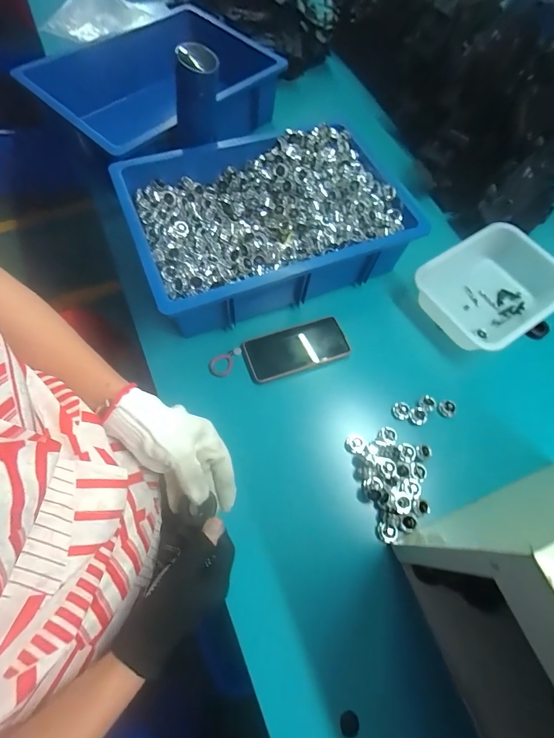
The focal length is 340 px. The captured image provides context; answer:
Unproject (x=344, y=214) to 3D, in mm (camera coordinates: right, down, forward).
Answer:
(120, -274, 609)

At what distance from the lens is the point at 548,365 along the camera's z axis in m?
0.66

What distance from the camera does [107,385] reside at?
336mm

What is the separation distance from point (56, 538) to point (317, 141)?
74.2 centimetres

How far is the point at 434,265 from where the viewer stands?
2.122 ft

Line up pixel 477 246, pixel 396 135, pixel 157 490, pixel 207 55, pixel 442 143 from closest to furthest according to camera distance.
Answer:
pixel 157 490 → pixel 207 55 → pixel 477 246 → pixel 442 143 → pixel 396 135

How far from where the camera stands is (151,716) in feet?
5.19

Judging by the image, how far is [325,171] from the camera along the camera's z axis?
0.62m

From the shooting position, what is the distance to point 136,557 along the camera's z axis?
12.91 inches

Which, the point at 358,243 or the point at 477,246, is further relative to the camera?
the point at 477,246

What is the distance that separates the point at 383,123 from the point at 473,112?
0.675 ft

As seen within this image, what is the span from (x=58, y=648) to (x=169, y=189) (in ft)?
2.14

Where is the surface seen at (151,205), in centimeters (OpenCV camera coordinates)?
(-22.2, -28.8, 60.8)

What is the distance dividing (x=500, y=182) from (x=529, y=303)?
0.872 ft

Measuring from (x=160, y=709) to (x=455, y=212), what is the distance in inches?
93.56

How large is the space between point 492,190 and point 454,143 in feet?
0.56

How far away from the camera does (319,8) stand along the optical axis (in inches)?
44.72

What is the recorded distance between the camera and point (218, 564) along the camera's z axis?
34.0cm

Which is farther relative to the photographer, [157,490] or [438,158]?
[438,158]

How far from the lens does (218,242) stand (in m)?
0.55

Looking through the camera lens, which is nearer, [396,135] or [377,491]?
[377,491]

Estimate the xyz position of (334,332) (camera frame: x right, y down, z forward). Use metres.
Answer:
(0.100, -0.062, 0.596)

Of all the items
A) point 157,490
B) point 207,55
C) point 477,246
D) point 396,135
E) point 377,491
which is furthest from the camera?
point 396,135
